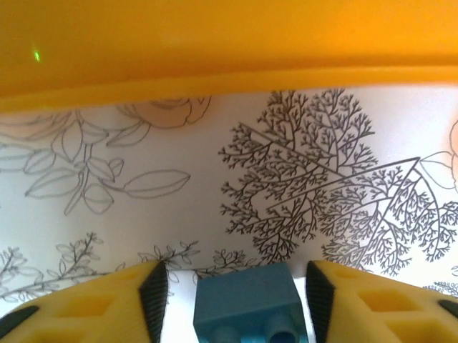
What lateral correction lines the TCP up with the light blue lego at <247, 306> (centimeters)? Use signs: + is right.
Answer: 0.3
